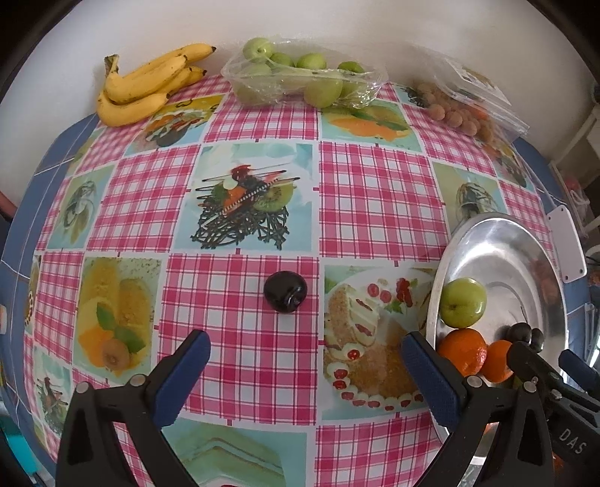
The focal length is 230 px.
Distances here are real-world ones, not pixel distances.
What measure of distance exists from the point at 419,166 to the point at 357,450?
0.263 metres

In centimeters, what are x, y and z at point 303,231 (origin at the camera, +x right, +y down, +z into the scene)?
(0.0, -2.5, 17.6)

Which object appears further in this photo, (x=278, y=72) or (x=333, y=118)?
(x=333, y=118)

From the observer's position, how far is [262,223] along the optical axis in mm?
178

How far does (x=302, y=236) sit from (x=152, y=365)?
0.156 metres

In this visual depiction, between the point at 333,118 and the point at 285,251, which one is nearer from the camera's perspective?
the point at 285,251

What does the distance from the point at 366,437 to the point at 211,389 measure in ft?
0.382

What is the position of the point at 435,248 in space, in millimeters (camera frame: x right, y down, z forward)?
(114, -13, 177)

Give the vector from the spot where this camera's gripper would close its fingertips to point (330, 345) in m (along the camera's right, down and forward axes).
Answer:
(0.019, 0.021, 0.020)

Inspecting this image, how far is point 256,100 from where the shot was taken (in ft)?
0.679

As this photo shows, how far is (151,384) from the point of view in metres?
0.060

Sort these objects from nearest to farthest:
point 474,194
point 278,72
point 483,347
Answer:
point 483,347
point 278,72
point 474,194

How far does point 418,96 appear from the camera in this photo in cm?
25.9

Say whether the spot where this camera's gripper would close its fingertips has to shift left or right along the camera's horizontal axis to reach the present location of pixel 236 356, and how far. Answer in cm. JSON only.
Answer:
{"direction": "left", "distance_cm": 4.6}

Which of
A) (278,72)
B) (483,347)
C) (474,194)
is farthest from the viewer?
(474,194)

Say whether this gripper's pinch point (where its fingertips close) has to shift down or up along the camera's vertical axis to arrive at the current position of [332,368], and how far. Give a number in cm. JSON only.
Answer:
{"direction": "down", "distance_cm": 3.7}

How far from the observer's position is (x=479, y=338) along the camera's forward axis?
4.77 inches

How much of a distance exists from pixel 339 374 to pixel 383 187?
0.160m

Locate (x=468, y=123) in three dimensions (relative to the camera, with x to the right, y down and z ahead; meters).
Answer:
(0.243, -0.208, 0.227)

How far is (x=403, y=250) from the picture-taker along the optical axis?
17.4 centimetres

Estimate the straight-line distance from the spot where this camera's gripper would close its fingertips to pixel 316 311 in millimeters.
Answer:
29

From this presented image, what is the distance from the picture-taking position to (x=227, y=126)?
21.2 centimetres

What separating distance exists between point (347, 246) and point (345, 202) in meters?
0.041

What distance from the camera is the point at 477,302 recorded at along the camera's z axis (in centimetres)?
12.5

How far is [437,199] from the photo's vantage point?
7.56 inches

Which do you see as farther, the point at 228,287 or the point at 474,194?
the point at 474,194

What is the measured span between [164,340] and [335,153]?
221mm
